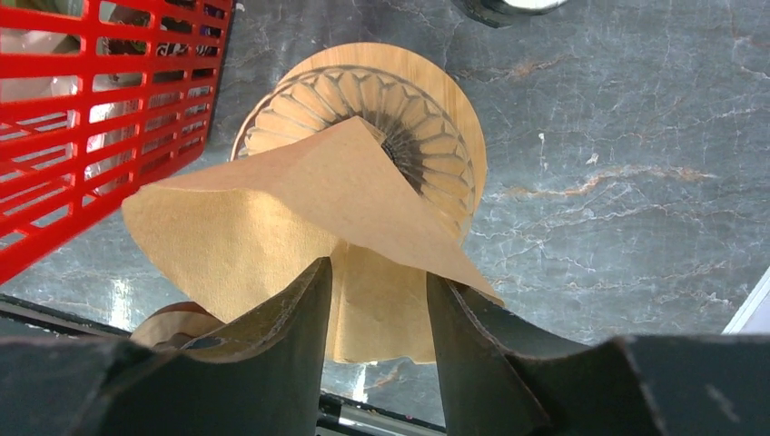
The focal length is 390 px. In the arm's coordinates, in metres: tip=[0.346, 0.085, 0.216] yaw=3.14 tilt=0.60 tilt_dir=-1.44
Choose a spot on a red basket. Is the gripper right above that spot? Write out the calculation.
Red basket: at (60, 194)
Spot straight below the gripper: (379, 260)
Offset right in the image ≈ -0.154 m
Offset up in the image ≈ 0.020 m
Image right, in the arm's axes = (cos(yaw), sin(yaw)) = (cos(3.14), sin(3.14)) = (-1.000, 0.002)
Image up, in the arm's axes = (-sin(yaw), cos(yaw)) = (-0.002, -1.000)
Move = offset right × image right + offset up × image up = -0.154 × (-1.000, 0.002) + 0.020 × (-0.002, -1.000) = (0.154, -0.020) m
Goal = tip + move = (0.346, 0.085) + (0.154, -0.020) = (0.500, 0.065) m
Distance to move = √(0.154² + (-0.020)²) = 0.155 m
Lined up (within 0.02 m)? 0.155 ≥ 0.02, so no
